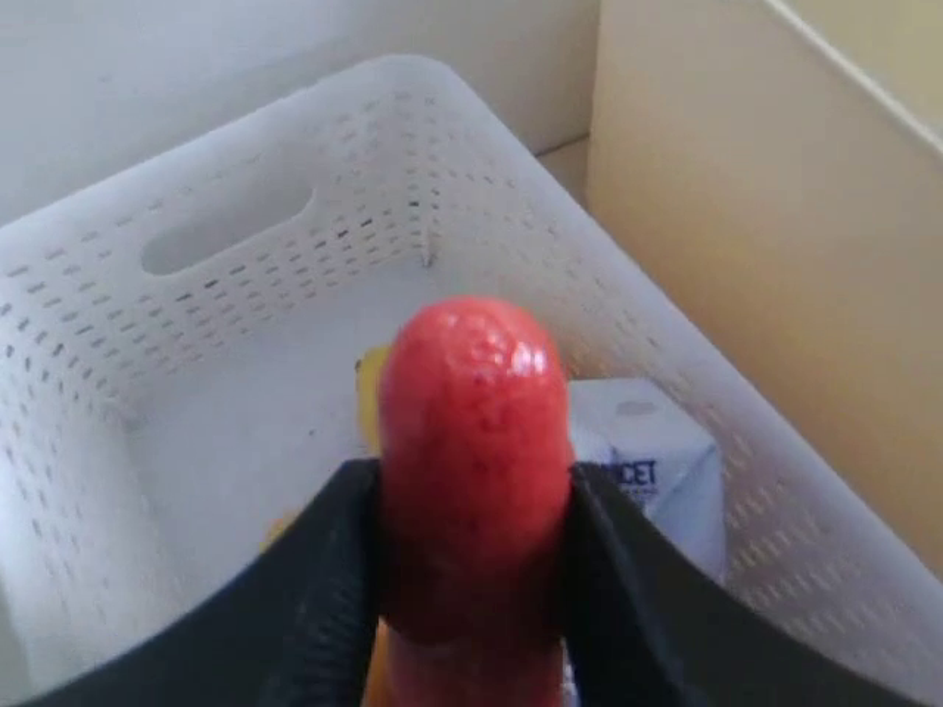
- fingertips → the white basket at x=179, y=364: 16cm
